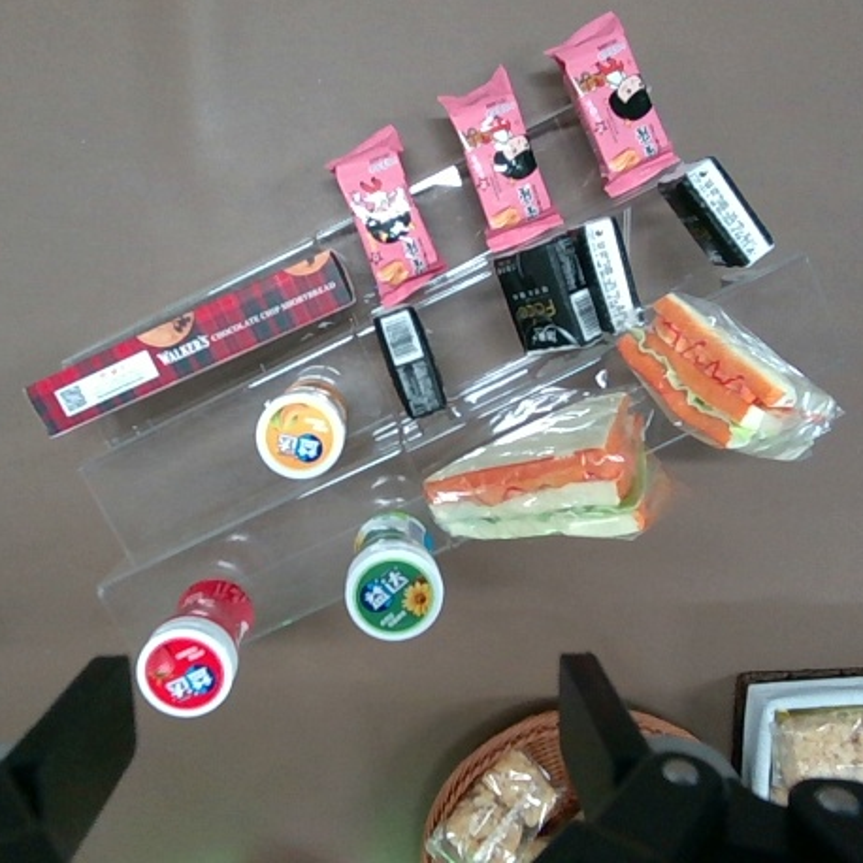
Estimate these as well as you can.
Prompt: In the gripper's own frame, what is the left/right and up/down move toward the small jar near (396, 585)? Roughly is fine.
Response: It's 1 cm to the right and 7 cm down in the gripper's frame.

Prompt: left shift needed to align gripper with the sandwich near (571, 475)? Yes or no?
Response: No.

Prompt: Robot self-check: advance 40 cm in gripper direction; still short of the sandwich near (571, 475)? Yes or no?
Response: No.

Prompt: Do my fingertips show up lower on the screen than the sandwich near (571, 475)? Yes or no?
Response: Yes.

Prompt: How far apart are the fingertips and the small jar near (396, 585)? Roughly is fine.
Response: 25 cm in a straight line.

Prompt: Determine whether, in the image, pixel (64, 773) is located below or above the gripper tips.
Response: In the image, pixel (64, 773) is below the gripper tips.

